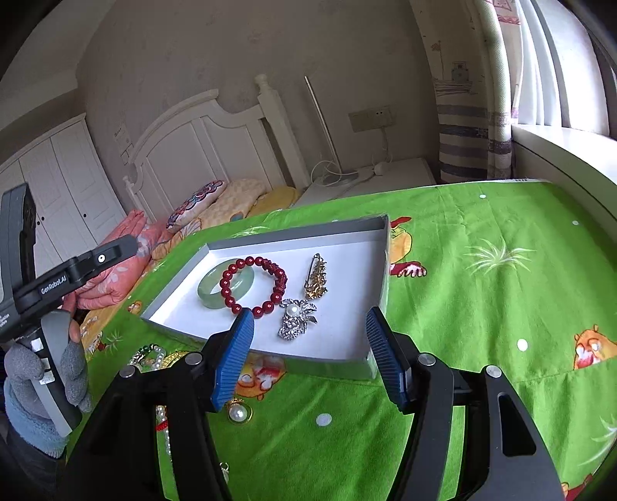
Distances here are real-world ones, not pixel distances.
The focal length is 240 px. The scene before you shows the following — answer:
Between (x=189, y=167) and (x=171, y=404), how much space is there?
4.852ft

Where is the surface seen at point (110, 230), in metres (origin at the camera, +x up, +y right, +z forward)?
(0.238, -1.937, 1.681)

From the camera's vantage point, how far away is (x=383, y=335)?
91 mm

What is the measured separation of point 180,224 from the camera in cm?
95.8

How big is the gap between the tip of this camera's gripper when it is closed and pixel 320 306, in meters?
0.085

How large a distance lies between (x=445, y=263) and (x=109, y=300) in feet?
4.300

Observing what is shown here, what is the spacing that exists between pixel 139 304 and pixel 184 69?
50.48 inches

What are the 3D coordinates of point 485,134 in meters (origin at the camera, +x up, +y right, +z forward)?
(0.329, 0.478, 0.454)

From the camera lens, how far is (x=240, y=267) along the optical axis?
0.878ft

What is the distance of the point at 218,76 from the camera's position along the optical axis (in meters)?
0.872

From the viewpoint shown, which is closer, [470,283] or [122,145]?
[470,283]

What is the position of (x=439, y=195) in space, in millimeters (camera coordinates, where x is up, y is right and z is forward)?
(86, 187, 300)

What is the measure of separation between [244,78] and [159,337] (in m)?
1.123

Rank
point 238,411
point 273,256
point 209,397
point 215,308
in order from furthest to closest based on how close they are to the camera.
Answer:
1. point 273,256
2. point 215,308
3. point 238,411
4. point 209,397

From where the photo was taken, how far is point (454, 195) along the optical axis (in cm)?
28.7

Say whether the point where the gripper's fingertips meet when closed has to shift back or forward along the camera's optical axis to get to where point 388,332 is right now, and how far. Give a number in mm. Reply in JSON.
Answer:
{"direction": "back", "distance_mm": 39}

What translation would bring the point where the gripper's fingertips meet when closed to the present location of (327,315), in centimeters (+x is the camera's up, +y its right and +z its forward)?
(-1.6, 1.4, 7.3)

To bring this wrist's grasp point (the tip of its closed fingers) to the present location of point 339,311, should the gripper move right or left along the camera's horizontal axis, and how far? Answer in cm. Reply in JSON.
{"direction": "right", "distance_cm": 2.4}

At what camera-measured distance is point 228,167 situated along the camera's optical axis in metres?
1.160

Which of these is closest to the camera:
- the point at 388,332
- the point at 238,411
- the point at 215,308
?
the point at 388,332

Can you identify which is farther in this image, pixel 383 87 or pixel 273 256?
pixel 383 87

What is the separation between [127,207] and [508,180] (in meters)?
2.610

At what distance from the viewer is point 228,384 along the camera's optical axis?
0.075 metres

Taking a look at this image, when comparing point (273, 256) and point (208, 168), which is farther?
point (208, 168)

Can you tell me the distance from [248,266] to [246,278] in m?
0.018

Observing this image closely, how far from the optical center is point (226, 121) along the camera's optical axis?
0.992 metres

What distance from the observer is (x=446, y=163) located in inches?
23.47
